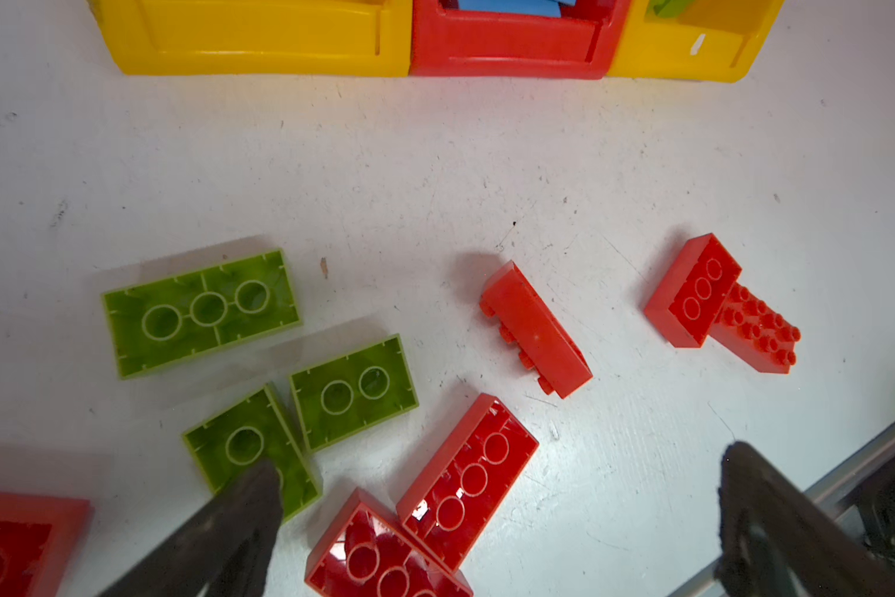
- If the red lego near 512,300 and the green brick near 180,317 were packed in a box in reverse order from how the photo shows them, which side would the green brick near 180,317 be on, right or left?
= right
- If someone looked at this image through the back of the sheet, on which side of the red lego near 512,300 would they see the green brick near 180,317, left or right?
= right
